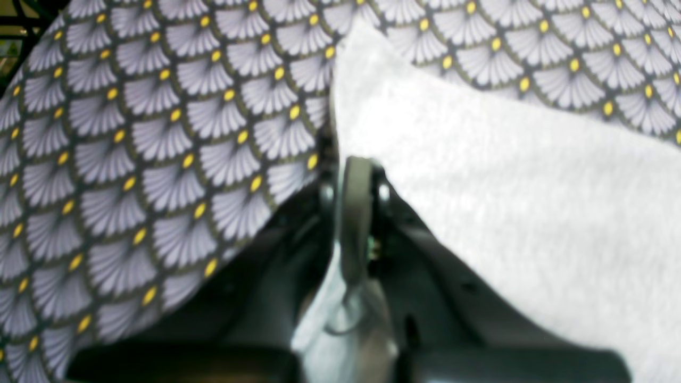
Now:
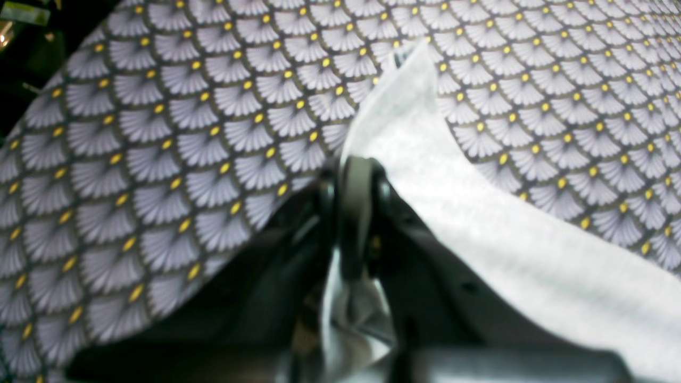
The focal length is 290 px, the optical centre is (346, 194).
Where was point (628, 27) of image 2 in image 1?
out of view
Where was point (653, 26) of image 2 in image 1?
out of view
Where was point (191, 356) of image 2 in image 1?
on the gripper
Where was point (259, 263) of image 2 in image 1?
on the gripper
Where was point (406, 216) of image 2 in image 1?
on the gripper
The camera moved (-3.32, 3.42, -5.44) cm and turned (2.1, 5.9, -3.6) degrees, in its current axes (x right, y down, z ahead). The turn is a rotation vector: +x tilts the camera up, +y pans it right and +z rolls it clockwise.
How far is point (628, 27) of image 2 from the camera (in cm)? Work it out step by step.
In image 1: out of view, so can't triangulate
Estimated depth ≈ 24.4 cm
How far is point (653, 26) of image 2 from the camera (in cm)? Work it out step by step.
In image 1: out of view, so can't triangulate
Estimated depth ≈ 24.7 cm
